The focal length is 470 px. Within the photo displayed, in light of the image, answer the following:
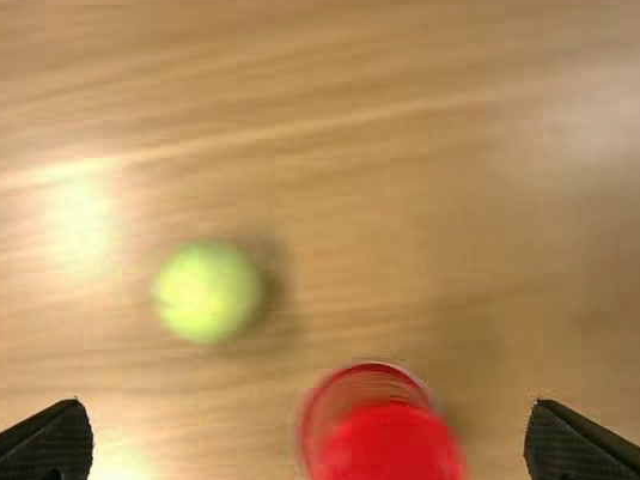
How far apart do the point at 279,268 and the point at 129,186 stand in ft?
0.435

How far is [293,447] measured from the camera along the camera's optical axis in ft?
0.989

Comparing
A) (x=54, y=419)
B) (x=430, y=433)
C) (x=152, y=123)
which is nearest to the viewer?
(x=54, y=419)

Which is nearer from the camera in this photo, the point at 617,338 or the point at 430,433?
the point at 430,433

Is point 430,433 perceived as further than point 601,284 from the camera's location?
No

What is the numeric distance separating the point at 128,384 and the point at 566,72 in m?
0.400

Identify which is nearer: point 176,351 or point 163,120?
point 176,351

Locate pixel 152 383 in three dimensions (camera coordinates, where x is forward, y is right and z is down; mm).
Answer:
(314, -116, 99)

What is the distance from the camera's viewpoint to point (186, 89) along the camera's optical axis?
0.370 m

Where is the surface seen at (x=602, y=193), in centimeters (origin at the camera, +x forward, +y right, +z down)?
(34.1, 20.4, -3.4)

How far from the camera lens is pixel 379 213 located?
13.41 inches

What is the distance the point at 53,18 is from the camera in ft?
1.281

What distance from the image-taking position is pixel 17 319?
0.327 m

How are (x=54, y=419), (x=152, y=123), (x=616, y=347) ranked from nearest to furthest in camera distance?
(x=54, y=419) → (x=616, y=347) → (x=152, y=123)

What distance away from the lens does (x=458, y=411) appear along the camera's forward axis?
0.305m

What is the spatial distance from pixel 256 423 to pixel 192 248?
125 millimetres

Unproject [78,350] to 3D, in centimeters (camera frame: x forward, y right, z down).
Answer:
(32.0, -17.2, 7.8)

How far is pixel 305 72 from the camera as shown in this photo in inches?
14.62

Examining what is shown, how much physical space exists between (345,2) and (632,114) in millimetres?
238

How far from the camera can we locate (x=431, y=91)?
1.196 ft

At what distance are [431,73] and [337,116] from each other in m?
0.081

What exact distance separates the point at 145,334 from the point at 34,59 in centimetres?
25.3

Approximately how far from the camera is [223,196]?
1.137ft
